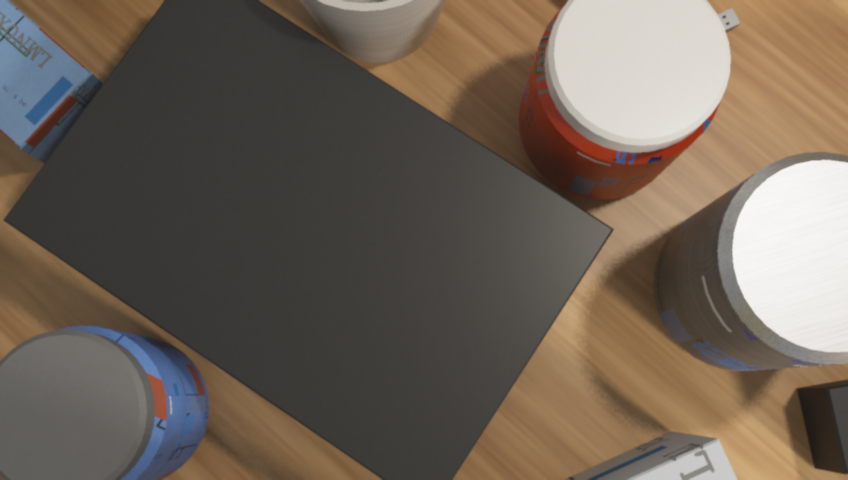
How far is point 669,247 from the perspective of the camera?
0.436 metres

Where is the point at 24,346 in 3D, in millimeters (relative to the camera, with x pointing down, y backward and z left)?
(37, -357, 139)

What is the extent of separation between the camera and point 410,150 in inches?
15.75

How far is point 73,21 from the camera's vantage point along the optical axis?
0.477m

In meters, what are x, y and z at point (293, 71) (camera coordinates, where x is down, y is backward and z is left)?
(-0.067, -0.405, 0.052)

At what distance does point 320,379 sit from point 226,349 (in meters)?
0.038

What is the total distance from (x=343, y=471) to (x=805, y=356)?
20.2 centimetres

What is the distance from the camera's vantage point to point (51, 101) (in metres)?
0.432

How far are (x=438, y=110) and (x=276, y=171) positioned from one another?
10.1 cm

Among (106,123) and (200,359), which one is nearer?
(106,123)

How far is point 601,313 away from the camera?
456 millimetres

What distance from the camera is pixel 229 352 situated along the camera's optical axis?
389mm

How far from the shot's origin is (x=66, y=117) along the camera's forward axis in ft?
1.453

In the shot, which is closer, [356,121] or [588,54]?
[588,54]

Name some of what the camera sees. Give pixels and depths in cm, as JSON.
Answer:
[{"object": "can", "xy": [763, 270], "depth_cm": 34.8}]

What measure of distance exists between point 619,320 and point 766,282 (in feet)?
0.374

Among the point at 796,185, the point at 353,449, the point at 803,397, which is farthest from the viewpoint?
the point at 803,397

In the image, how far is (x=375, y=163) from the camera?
0.399 meters
